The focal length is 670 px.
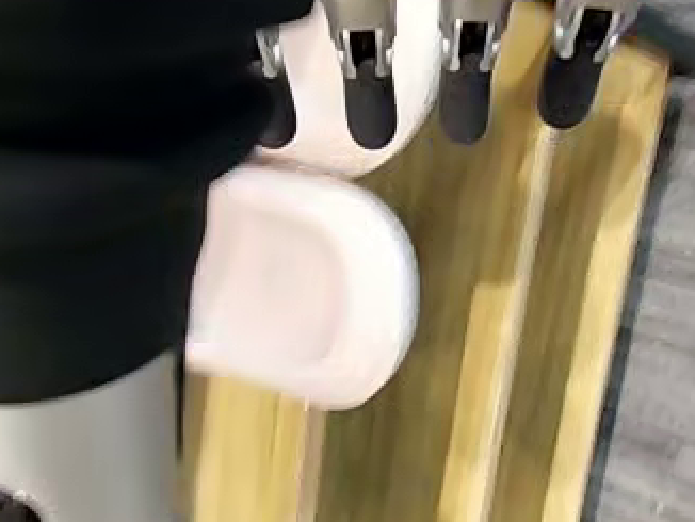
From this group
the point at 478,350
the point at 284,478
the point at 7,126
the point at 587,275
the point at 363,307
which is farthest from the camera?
the point at 587,275

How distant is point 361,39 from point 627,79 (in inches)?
17.91

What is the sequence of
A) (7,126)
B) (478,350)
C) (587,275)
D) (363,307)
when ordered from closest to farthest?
1. (7,126)
2. (363,307)
3. (478,350)
4. (587,275)

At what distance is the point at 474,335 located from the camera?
17.00 inches

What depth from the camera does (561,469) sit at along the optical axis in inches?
23.50

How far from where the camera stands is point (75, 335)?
0.164ft

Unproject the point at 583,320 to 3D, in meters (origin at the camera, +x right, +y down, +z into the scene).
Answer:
(0.204, 0.052, 0.577)

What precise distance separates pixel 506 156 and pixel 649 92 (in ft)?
0.663

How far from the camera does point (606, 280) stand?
1.876 feet

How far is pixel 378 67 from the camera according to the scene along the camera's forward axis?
0.512ft

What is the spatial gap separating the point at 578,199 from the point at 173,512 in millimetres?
547

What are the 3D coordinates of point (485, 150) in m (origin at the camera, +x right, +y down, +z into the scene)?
(0.087, -0.069, 0.417)

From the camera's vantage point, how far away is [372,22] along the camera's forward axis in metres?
0.140

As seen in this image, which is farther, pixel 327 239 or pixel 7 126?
pixel 327 239

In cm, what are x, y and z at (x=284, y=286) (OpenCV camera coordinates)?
(-2.5, 1.0, 26.4)

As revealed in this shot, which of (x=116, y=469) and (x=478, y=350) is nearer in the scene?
(x=116, y=469)

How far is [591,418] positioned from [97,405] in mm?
599

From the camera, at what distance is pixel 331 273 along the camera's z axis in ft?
0.790

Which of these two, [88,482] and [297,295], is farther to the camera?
[297,295]

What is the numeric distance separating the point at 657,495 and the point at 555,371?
6.76 inches

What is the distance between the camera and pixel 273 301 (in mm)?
270

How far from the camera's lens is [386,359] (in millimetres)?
228

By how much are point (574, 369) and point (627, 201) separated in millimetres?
151
